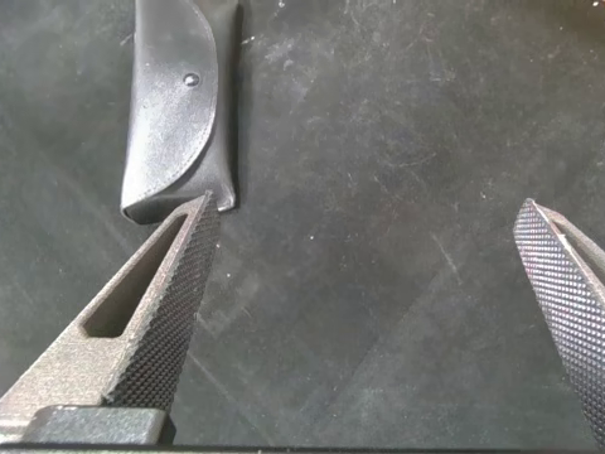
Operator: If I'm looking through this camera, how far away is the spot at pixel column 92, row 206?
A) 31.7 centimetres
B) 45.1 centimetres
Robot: A
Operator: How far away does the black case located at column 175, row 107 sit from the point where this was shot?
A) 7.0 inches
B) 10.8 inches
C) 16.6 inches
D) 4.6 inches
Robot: B
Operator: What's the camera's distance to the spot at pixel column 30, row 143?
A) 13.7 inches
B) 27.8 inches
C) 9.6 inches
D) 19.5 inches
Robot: A
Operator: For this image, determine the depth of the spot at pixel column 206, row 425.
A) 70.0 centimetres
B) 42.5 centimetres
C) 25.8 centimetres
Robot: C
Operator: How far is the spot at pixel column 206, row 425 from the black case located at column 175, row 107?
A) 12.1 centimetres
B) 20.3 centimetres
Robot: B
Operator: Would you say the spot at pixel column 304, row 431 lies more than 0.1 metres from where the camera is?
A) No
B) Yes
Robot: B
